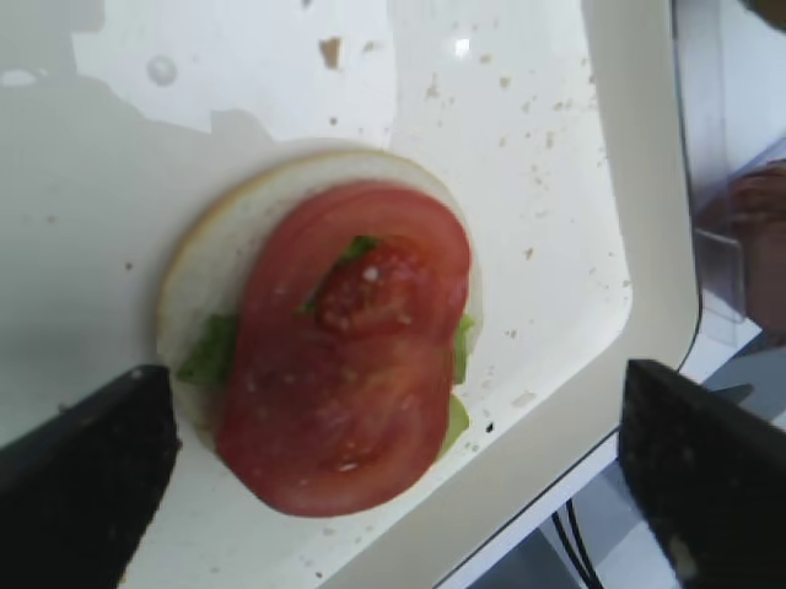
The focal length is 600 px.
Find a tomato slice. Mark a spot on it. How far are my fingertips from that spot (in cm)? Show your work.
Where the fingertips would meet: pixel (399, 405), depth ~ 12.1 cm
Tomato slice: pixel (334, 422), depth ~ 15.0 cm
Forward = object depth - fingertip depth = 15.0 - 12.1 = 2.9 cm
Right of the fingertips ~ -1.6 cm
Down from the fingertips ~ 1.1 cm
Total distance = sqrt(forward**2 + right**2 + down**2) = sqrt(2.9**2 + (-1.6)**2 + 1.1**2) = 3.5 cm
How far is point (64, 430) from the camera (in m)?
0.090
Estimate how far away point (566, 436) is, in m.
0.232
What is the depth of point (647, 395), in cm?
10.8
